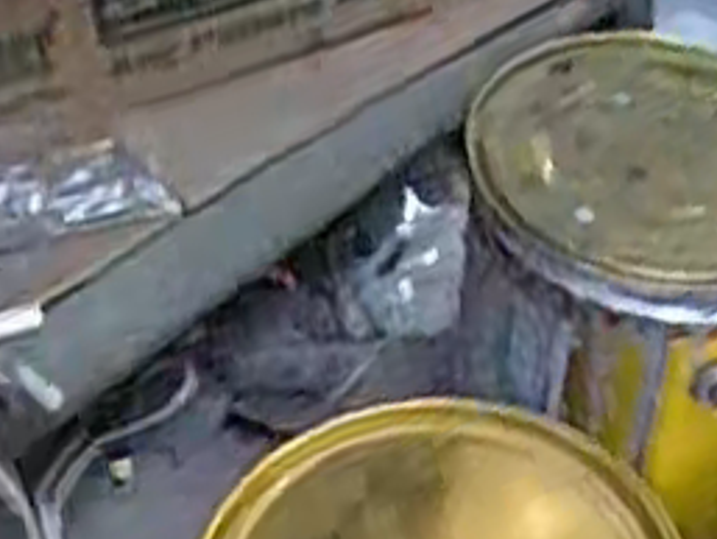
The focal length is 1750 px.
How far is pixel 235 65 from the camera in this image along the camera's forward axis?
2.690 feet

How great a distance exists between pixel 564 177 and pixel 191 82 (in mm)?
208

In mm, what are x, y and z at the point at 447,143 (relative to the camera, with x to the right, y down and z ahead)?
(45, -64, 886)

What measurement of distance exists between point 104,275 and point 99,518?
148mm

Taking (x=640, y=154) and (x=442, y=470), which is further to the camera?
(x=640, y=154)

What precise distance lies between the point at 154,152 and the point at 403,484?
256 mm

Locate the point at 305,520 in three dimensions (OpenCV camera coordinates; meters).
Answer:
(-0.017, 0.083, 0.584)

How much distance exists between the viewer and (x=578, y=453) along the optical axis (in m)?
0.601

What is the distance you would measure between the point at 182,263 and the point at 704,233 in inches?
9.00

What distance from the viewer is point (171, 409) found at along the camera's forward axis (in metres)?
0.872

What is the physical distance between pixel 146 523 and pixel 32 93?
0.214m

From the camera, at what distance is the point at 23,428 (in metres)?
0.689

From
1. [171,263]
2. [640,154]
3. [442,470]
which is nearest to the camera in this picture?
[442,470]

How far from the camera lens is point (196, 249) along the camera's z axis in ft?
2.514

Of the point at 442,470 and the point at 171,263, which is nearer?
the point at 442,470

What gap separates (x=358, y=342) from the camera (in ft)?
2.917

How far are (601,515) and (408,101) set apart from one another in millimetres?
303

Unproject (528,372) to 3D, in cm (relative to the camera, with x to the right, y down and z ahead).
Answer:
(6.6, 4.0, 68.4)

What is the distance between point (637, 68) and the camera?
73.9 centimetres

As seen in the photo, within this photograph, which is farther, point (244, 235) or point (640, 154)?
point (244, 235)

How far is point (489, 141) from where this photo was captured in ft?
2.298

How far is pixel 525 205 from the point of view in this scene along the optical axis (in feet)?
2.203

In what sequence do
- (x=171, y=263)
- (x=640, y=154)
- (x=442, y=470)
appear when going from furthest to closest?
(x=171, y=263)
(x=640, y=154)
(x=442, y=470)
